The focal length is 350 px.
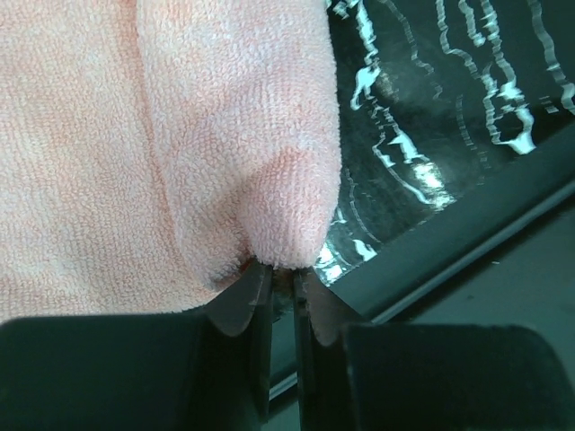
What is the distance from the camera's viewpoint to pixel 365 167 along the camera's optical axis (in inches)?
6.91

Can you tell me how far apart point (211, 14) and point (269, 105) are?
4.1cm

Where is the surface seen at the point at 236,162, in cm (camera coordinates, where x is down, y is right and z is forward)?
(-2.0, -1.9, 12.8)

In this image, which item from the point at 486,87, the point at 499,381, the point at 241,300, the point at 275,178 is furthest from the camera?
the point at 486,87

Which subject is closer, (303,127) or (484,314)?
(303,127)

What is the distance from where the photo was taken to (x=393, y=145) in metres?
0.177

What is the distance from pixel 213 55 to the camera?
131 mm

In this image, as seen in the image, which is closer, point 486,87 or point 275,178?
point 275,178

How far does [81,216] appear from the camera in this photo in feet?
0.463

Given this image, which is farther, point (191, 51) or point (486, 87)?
point (486, 87)

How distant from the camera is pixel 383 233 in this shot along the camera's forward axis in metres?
0.182

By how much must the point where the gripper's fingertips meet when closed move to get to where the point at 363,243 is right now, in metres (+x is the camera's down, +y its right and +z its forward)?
(-0.006, 0.040, 0.031)

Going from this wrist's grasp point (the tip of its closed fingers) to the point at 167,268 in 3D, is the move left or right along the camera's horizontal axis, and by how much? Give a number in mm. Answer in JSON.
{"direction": "left", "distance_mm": 50}

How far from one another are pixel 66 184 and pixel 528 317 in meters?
0.246

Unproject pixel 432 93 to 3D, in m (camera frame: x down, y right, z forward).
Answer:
(-0.063, 0.073, 0.177)

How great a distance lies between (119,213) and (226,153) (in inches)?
2.13

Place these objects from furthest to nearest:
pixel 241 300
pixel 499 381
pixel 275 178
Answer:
pixel 275 178, pixel 241 300, pixel 499 381

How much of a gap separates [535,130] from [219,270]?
183 millimetres

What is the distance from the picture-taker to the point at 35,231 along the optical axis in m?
0.139

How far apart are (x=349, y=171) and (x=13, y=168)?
0.143 meters

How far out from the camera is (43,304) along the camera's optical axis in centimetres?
14.4

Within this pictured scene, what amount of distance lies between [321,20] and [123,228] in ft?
0.386

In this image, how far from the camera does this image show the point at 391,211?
0.593 ft

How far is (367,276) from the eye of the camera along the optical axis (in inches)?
7.22

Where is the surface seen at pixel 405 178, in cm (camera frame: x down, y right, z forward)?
(-2.1, 6.0, 18.0)

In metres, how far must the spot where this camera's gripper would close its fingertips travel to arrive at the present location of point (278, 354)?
0.062

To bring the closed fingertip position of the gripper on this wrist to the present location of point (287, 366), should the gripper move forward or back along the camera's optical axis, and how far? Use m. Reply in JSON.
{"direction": "forward", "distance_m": 0.036}
